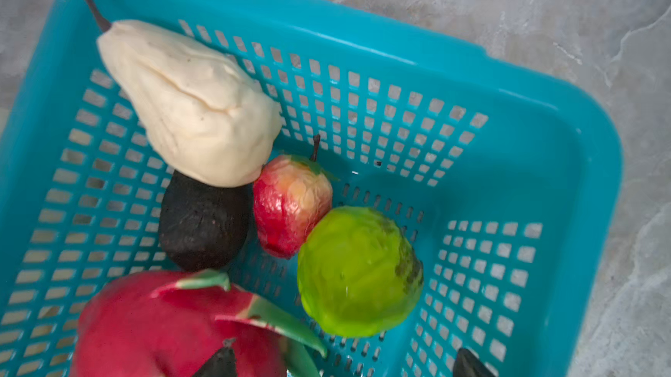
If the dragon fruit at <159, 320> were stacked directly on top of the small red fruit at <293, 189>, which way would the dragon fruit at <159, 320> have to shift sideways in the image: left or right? Right
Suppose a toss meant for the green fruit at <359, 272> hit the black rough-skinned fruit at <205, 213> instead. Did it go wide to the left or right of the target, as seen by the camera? Left
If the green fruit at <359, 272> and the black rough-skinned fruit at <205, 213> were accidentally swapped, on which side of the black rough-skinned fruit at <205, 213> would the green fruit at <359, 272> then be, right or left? Left
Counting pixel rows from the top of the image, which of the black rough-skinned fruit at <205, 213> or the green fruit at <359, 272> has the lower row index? The black rough-skinned fruit
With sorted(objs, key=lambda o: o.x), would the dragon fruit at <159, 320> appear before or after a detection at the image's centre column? Before
